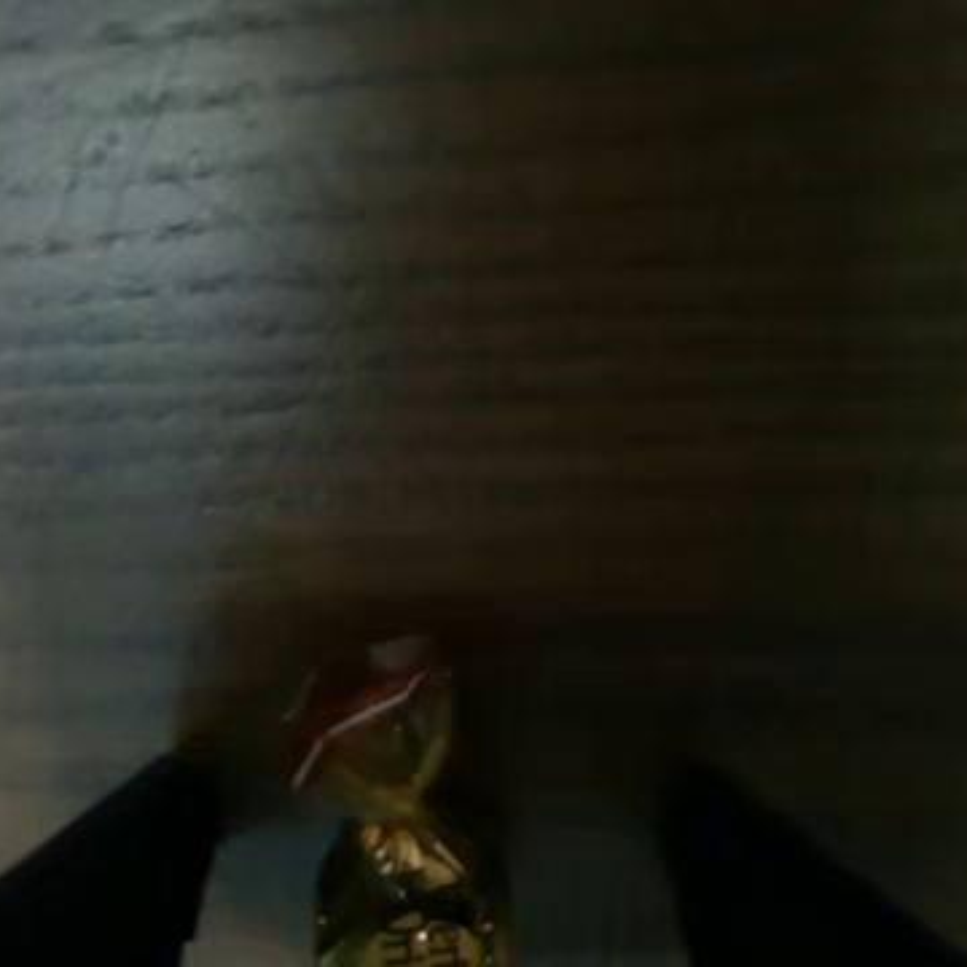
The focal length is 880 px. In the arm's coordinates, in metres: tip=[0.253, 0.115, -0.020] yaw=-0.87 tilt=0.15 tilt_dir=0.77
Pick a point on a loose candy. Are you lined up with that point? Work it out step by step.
Loose candy: at (390, 804)
Spot straight below the gripper: (449, 761)
Gap right in the picture: about -0.005 m
Gap up in the picture: about 0.007 m, after correcting for the viewing angle (in raw pixels, the point is below the landing spot)
Picture right, in the arm's axes = (cos(yaw), sin(yaw)) = (cos(-0.87), sin(-0.87)) = (0.645, -0.764)
Picture up, in the arm's axes = (-sin(yaw), cos(yaw)) = (0.764, 0.645)
Move = gap right * picture right + gap up * picture up = -0.005 * (0.645, -0.764) + 0.007 * (0.764, 0.645) = (0.002, 0.008) m
Goal = tip + move = (0.253, 0.115) + (0.002, 0.008) = (0.255, 0.123) m
Distance to move = sqrt(0.002^2 + 0.008^2) = 0.008 m
Lined up (within 0.02 m)? 0.008 < 0.02, so yes
